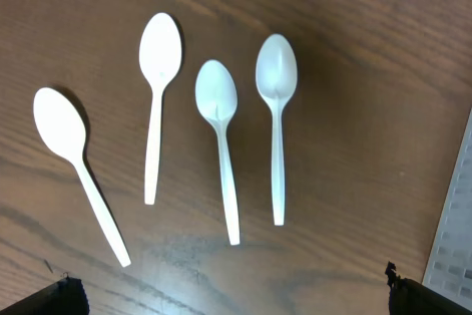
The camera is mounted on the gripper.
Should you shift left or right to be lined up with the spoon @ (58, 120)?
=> Left.
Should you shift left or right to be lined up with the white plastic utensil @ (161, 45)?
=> Left.
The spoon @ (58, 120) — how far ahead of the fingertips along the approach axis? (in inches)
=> 8 inches.
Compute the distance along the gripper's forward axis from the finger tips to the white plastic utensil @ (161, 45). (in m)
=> 0.24 meters.
